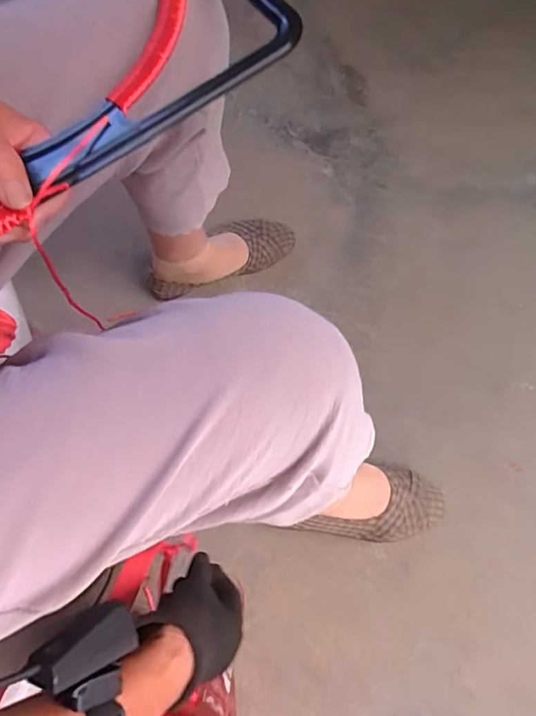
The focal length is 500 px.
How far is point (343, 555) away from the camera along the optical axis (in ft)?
2.367

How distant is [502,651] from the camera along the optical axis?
28.38 inches

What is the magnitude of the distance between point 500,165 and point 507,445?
1.641ft

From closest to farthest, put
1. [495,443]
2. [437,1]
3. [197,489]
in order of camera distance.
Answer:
1. [197,489]
2. [495,443]
3. [437,1]

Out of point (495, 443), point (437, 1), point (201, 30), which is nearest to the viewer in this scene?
point (201, 30)

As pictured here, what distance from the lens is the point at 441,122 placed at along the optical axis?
3.271ft

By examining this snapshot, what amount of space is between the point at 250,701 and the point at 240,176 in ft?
2.551

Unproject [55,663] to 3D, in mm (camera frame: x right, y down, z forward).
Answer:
(-136, 188, 331)

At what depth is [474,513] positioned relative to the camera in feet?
2.504

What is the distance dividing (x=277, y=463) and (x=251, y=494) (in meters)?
0.030

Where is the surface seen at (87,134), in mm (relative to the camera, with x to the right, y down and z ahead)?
(-112, -139, 281)

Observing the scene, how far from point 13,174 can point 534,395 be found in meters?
0.801

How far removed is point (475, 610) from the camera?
730mm

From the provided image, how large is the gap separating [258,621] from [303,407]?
536 mm

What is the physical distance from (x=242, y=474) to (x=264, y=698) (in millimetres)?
542

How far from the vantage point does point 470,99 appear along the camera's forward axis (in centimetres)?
98.4

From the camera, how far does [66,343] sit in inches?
10.79

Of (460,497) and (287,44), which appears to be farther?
(460,497)

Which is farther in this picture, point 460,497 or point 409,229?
point 409,229

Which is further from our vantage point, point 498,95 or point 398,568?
point 498,95

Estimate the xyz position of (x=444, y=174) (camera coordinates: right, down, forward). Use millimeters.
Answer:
(320, -345, 922)

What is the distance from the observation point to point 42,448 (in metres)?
0.240

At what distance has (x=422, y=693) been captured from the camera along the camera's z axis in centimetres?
70.2
